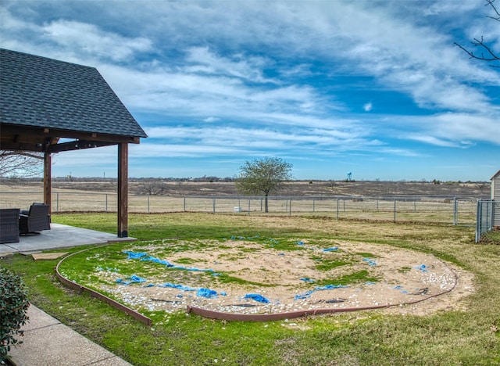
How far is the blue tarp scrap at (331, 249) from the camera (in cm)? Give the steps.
Opposite edges: (322, 250), (338, 248)
Real span ≈ 39.7 cm
Span in pixels = √((338 − 322)² + (250 − 248)²) = 16 px
Focal length ≈ 370 px
Depth = focal length × real span / span in pixels = 370 × 39.7 / 16 = 918.1 cm
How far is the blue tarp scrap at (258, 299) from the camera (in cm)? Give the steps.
Opposite edges: (244, 296), (270, 302)
Real span ≈ 35.9 cm
Span in pixels = √((270 − 244)² + (302 − 296)²) = 27 px
Depth = focal length × real span / span in pixels = 370 × 35.9 / 27 = 492.0 cm
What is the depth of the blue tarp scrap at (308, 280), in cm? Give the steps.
Opposite edges: (300, 279), (315, 281)
Real span ≈ 26.7 cm
Span in pixels = √((315 − 300)² + (281 − 279)²) = 15 px
Depth = focal length × real span / span in pixels = 370 × 26.7 / 15 = 658.6 cm
